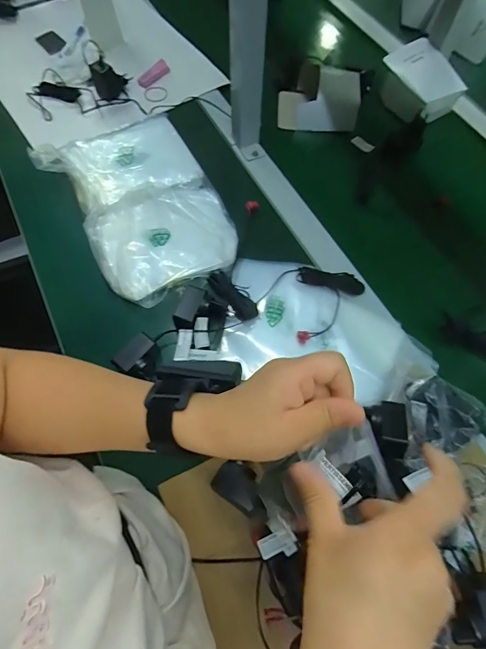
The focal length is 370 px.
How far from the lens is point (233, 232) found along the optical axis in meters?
0.59

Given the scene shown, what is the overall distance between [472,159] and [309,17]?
0.66 metres

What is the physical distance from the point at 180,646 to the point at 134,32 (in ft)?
3.54

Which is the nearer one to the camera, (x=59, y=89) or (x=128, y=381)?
(x=128, y=381)

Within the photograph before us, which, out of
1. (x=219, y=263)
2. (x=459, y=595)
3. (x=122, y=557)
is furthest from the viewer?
(x=219, y=263)

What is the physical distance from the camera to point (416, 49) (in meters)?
0.73

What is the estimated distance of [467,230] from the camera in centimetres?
71.8

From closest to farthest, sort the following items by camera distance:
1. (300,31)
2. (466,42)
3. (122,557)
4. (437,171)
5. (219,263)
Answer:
1. (122,557)
2. (219,263)
3. (437,171)
4. (466,42)
5. (300,31)

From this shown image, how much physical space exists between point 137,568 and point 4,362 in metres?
0.19

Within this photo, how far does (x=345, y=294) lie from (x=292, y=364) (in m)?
0.35

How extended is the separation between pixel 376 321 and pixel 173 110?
576mm

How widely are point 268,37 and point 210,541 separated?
47.06 inches

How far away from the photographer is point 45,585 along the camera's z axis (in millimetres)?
177

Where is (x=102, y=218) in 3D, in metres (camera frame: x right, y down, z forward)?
(-0.217, -0.164, 0.568)

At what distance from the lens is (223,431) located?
24.0 centimetres

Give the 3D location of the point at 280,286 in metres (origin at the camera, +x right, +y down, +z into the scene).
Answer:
(0.057, -0.057, 0.556)

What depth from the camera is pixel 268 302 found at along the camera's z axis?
549 millimetres

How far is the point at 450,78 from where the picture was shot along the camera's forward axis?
2.311 ft

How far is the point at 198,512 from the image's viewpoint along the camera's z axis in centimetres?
44.3

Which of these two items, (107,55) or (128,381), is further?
(107,55)

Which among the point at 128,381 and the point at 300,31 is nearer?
the point at 128,381

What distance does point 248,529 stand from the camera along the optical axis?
428 mm

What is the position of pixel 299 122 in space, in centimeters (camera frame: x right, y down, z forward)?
(11.2, -40.0, 72.8)
